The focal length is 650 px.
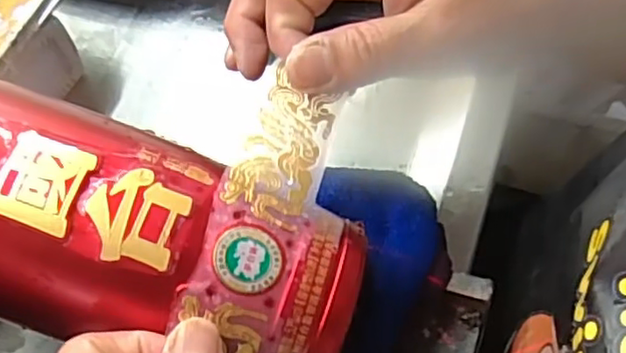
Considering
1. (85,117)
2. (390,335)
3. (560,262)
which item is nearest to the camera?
(85,117)

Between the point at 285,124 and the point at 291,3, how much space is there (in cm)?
4.4

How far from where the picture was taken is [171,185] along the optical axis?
21.5cm

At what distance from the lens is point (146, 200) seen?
208 mm

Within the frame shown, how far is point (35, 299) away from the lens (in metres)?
0.216

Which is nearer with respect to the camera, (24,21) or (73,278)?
(73,278)

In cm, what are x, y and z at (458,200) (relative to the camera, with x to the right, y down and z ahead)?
(7.4, 1.4, 34.5)

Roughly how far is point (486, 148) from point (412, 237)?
3.48 inches

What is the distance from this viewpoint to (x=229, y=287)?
0.206m

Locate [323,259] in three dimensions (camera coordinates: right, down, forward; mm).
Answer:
(3, 28, 218)

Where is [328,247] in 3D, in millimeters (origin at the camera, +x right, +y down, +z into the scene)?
(5, 24, 221)

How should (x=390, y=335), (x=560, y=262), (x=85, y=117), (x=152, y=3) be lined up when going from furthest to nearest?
(x=152, y=3)
(x=560, y=262)
(x=390, y=335)
(x=85, y=117)

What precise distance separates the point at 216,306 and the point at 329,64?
3.87 inches

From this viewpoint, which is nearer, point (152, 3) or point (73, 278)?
point (73, 278)

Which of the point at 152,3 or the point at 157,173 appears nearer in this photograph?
the point at 157,173

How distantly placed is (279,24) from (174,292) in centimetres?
10.9

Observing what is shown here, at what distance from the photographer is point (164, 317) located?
0.207 metres

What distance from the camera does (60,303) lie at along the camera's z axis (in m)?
0.215

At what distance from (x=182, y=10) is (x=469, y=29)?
0.238 meters

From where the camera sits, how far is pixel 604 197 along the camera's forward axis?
279 millimetres

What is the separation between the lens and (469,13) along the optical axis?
0.787 ft

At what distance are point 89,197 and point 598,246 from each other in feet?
0.606

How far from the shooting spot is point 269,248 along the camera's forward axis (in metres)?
0.213
